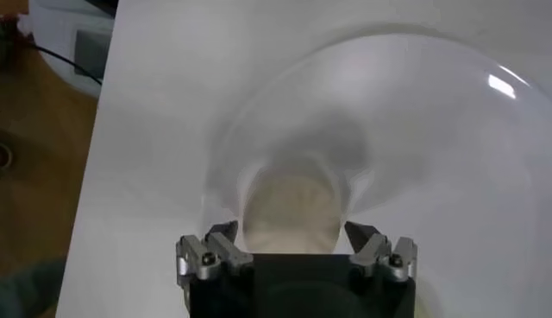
Operator: What's the camera-distance offset of pixel x=95, y=225 beyond pixel x=260, y=302?
Robot: roughly 13.6 cm
Operator: how far is pixel x=444, y=305 from pixel x=165, y=14 in real life
Robot: roughly 36.1 cm
Operator: how far between pixel x=185, y=116 and pixel x=51, y=149
Robot: roughly 110.4 cm
Operator: How far back from the lens is pixel x=51, y=149?
Robot: roughly 105.0 cm
Operator: From the camera, how far is pixel x=444, y=305?
Robot: roughly 24.2 cm
Operator: What's the depth to pixel x=165, y=14?
Robot: roughly 26.0 cm
Operator: Which is farther away in this picture, pixel x=45, y=163 or pixel x=185, y=116?
Robot: pixel x=45, y=163
